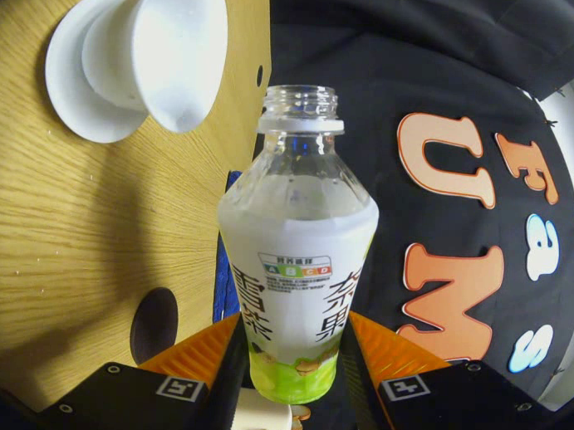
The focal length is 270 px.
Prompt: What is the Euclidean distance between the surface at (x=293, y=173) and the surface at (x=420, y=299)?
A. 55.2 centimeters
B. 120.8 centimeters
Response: A. 55.2 centimeters

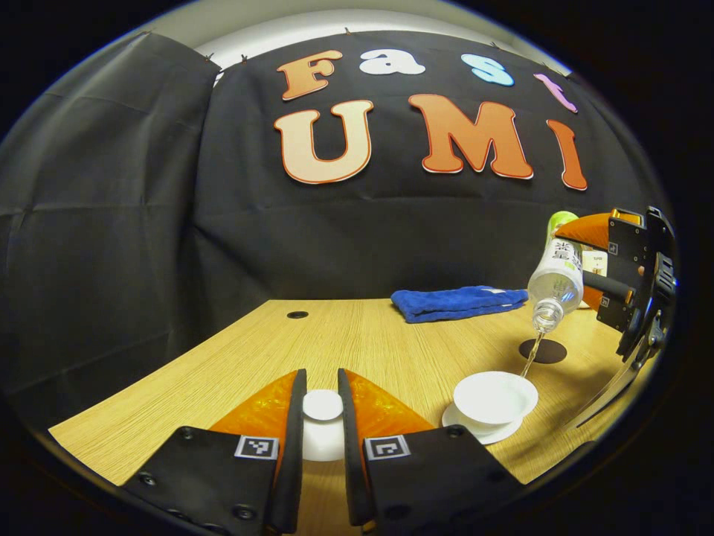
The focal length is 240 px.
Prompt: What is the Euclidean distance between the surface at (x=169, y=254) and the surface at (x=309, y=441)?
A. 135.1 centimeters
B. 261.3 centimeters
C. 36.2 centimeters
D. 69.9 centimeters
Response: D. 69.9 centimeters

